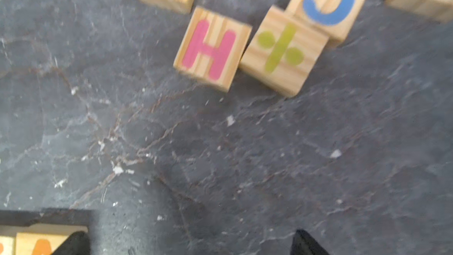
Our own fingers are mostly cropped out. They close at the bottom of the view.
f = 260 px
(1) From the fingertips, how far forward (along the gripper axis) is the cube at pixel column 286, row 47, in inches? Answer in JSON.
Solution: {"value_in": 2.3}
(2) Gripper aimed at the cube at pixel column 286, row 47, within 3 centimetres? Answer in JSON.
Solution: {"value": false}
